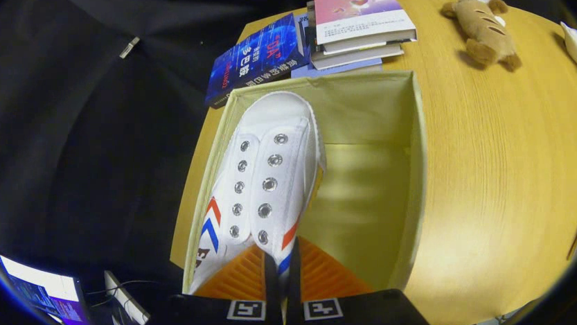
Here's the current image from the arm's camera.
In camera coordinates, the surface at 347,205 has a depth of 11.8 in.
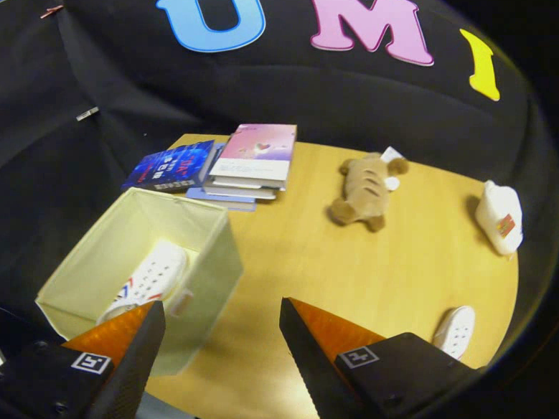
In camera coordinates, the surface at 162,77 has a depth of 25.7 in.
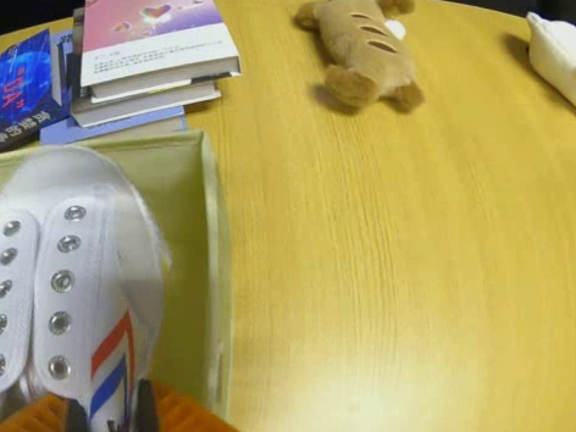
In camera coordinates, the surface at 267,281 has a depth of 13.7 in.
